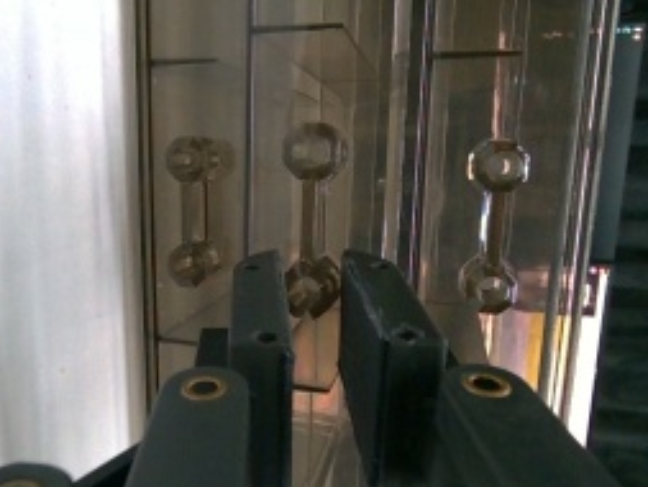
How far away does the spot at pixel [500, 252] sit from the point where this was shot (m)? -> ~0.123 meters
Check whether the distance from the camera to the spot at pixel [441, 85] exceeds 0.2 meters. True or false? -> false
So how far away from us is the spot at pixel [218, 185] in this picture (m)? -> ~0.132 meters
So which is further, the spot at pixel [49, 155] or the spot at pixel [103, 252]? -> the spot at pixel [103, 252]
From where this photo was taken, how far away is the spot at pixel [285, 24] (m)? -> ~0.126 meters
